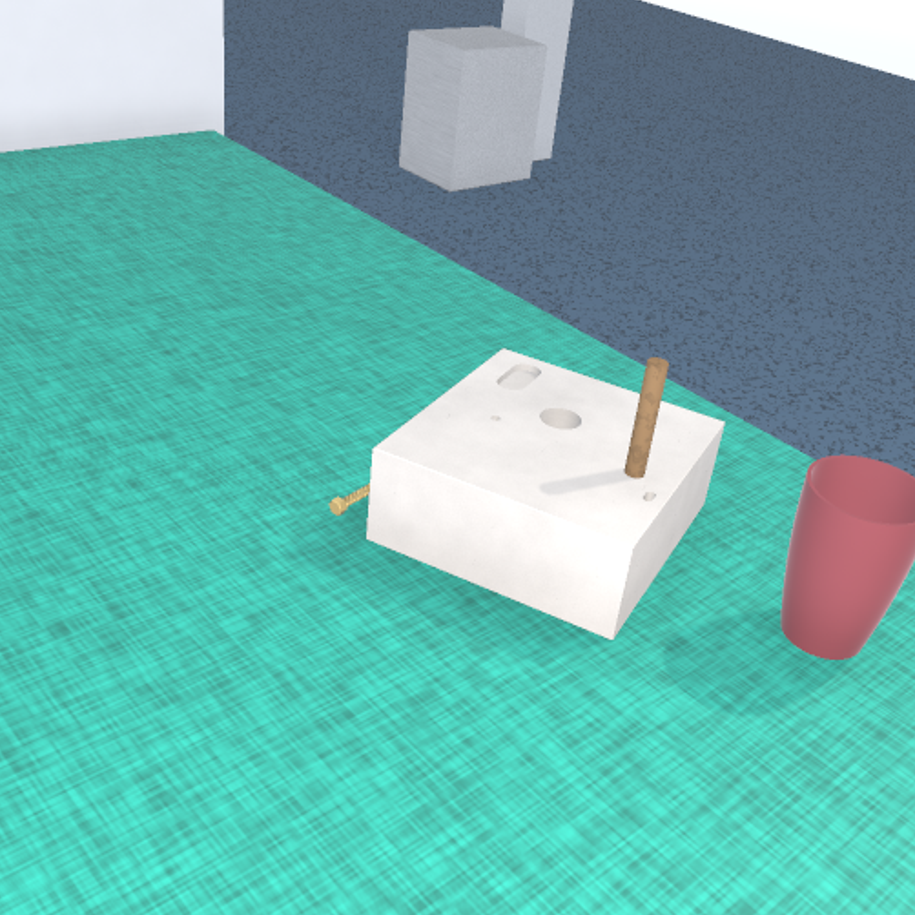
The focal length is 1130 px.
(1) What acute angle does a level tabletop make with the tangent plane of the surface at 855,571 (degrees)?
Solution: 86 degrees
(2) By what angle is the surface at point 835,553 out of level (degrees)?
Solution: 87 degrees
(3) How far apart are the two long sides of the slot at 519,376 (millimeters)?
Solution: 16 millimetres
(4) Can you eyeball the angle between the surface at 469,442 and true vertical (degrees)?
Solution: 90 degrees
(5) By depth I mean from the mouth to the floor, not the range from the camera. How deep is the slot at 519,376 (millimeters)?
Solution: 4 millimetres
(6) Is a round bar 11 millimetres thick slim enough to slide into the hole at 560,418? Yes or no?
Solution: Yes
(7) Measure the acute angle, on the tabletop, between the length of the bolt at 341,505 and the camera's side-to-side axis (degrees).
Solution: 51 degrees
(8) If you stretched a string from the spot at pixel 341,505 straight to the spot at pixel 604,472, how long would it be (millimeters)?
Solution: 132 millimetres
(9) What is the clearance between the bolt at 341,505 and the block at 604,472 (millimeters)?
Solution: 15 millimetres
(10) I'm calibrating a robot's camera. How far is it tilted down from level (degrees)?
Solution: 31 degrees
